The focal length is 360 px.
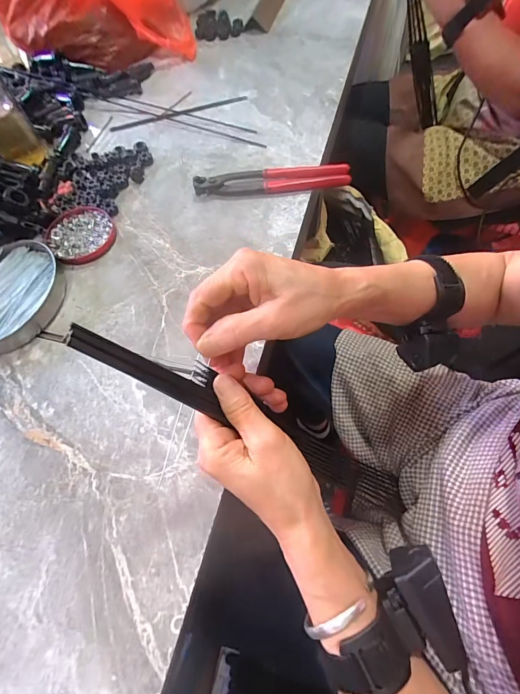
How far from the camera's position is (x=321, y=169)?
46.1cm

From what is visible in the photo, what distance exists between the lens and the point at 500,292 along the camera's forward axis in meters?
0.33

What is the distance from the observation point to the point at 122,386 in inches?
14.33

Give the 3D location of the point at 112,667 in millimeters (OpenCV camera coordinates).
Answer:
(-106, 232, 265)

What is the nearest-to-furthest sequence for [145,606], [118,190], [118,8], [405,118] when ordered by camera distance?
[145,606] < [118,190] < [118,8] < [405,118]

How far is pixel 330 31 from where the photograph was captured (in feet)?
1.97

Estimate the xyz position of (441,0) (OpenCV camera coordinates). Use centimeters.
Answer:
(28.2, -53.8, 53.6)

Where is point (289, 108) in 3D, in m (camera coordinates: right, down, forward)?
(0.044, -0.351, 0.519)

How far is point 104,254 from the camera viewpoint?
440 mm

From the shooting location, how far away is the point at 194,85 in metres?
0.56

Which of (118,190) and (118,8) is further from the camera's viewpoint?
(118,8)

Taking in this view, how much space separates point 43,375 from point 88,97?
0.46 meters

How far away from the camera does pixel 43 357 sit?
0.38 meters

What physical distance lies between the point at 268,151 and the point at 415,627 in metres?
0.53

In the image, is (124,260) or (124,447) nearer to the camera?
(124,447)

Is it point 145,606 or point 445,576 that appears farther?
point 445,576

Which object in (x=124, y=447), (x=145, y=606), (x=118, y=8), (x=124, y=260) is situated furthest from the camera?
(x=118, y=8)

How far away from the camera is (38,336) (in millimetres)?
397

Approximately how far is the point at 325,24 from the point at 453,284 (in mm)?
581

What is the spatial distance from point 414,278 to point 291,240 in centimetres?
17.2

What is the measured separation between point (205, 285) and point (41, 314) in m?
0.25

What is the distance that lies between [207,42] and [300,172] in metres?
0.38

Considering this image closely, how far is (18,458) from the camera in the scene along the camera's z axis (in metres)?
0.34
